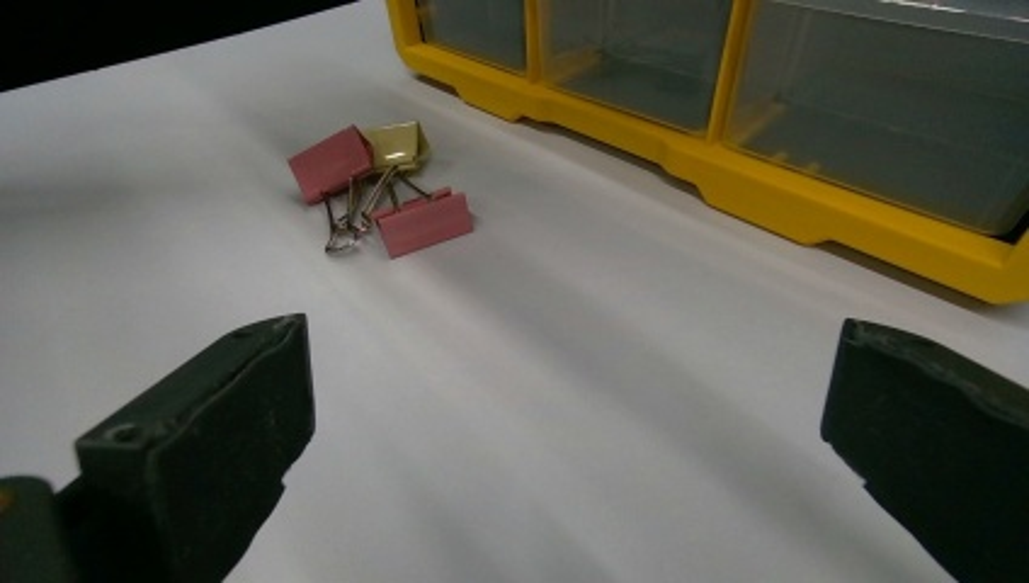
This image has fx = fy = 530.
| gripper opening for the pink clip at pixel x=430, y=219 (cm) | 2.1 |
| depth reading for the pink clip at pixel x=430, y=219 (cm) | 24.5 |
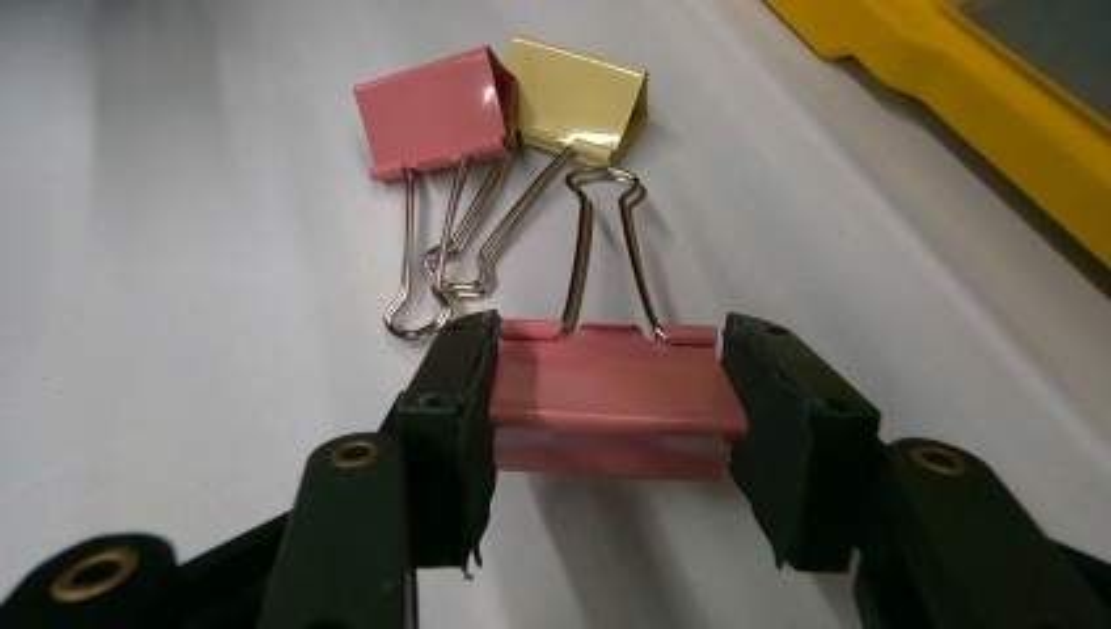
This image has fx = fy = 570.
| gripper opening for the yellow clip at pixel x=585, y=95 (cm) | 2.5 |
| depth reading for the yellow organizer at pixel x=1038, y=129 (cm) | 12.6 |
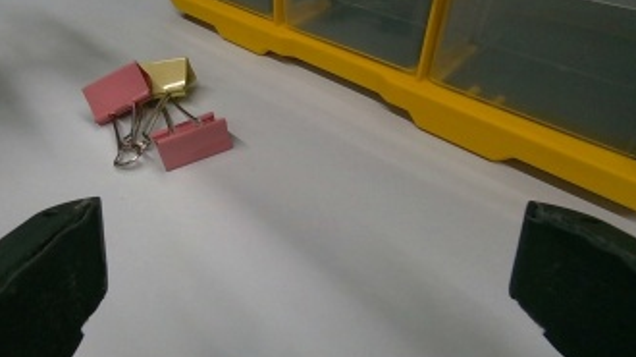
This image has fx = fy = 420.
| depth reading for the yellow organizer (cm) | 20.7 |
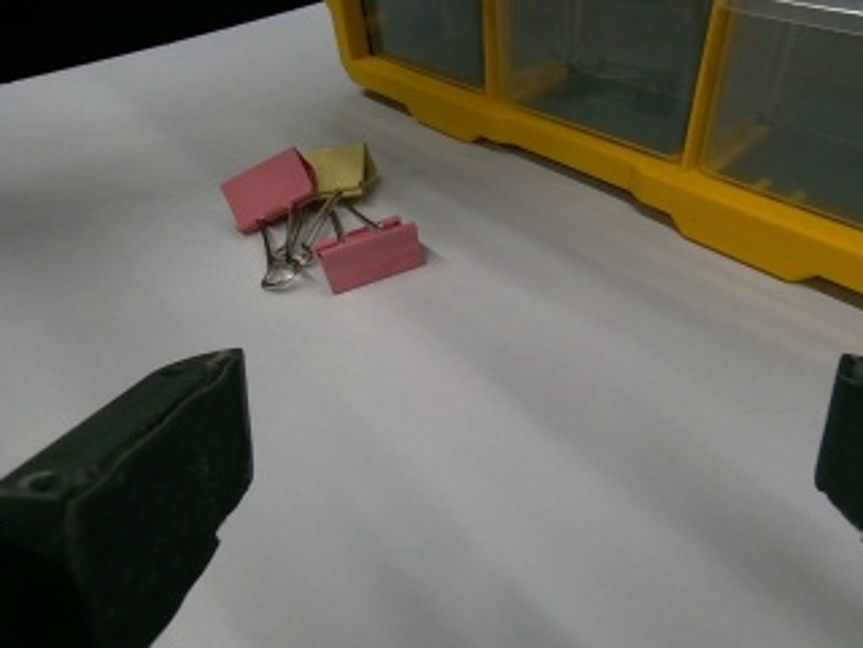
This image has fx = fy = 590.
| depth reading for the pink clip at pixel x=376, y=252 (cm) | 24.7 |
